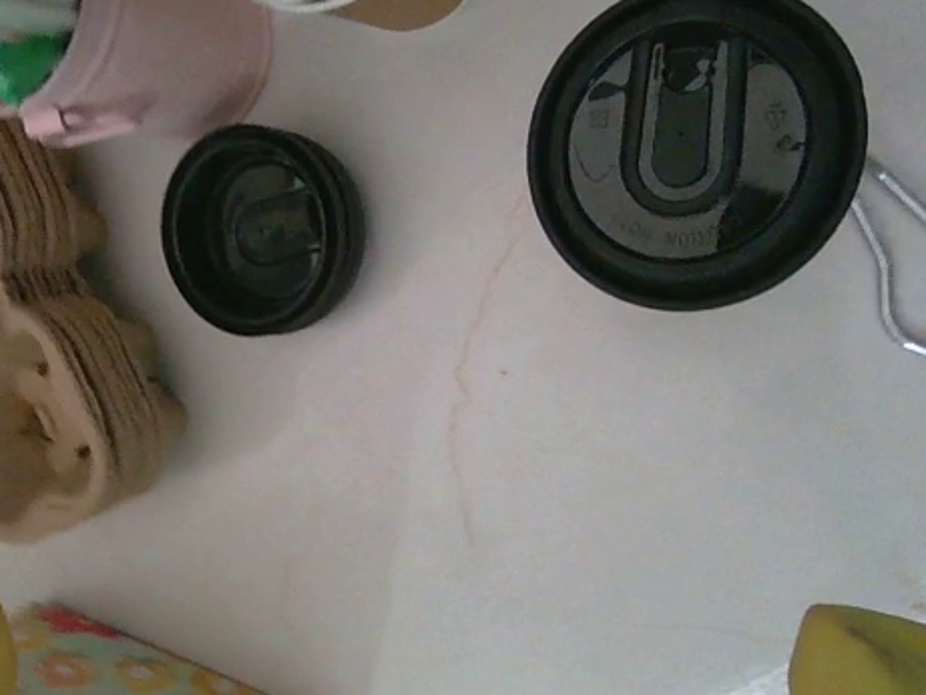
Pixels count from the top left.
How far must the jaws travel forward to reach the level of the black lid seen at (702, 127)?
Approximately 5.5 inches
Before approaching the black lid seen at (702, 127), how far must I move horizontally and vertically to be lined up?
Right by 3.0 inches / up by 1.4 inches
